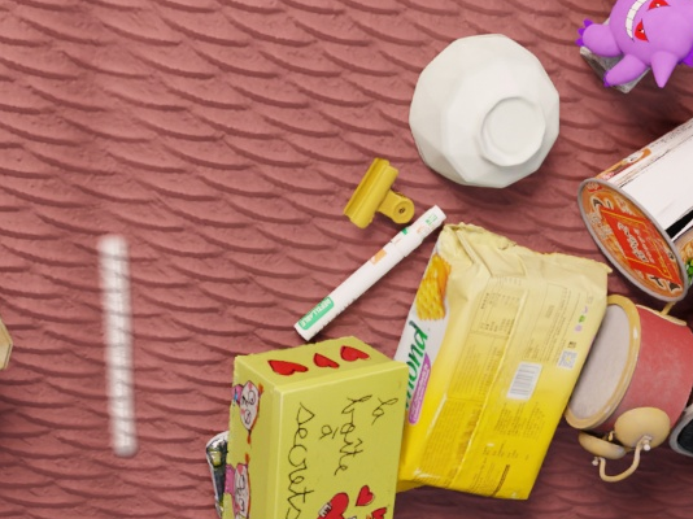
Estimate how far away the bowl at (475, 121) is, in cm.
89.4
